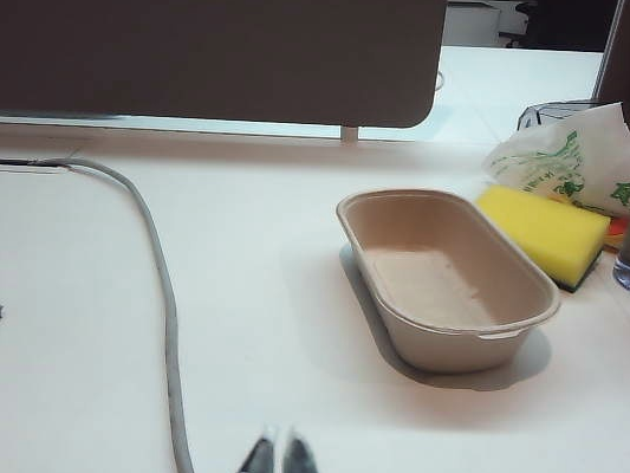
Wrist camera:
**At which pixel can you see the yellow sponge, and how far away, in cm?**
(x=539, y=234), 43.0 centimeters

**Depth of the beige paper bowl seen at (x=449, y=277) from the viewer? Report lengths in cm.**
42.5 centimeters

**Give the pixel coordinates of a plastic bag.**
(x=569, y=157)

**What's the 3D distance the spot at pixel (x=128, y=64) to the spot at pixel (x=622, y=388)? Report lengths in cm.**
58.7 centimeters

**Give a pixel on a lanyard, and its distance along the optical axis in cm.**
Lanyard not visible

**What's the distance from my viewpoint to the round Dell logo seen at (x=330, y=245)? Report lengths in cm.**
Can't see any round Dell logo

